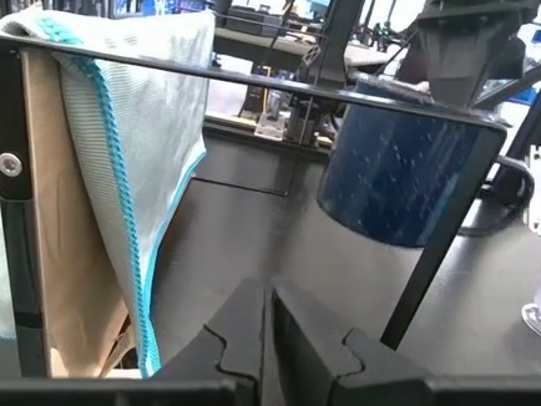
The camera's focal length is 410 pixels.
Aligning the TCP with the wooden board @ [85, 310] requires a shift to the left.
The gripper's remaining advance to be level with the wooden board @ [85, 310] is 0.074 m.
